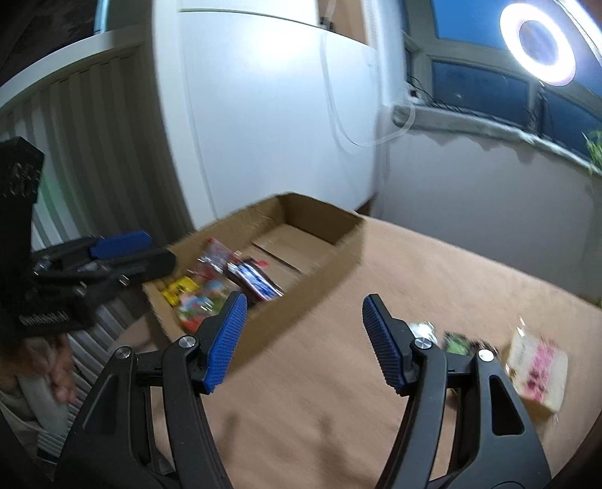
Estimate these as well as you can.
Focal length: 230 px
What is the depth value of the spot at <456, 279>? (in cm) Close to 25.8 cm.
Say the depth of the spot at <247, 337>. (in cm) 18.4 cm or so.
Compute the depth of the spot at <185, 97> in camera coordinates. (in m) Close to 0.224 m.
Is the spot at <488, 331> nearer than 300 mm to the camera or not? Yes
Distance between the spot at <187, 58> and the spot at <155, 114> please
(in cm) roughly 8.6 cm
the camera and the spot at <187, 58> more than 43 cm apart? No
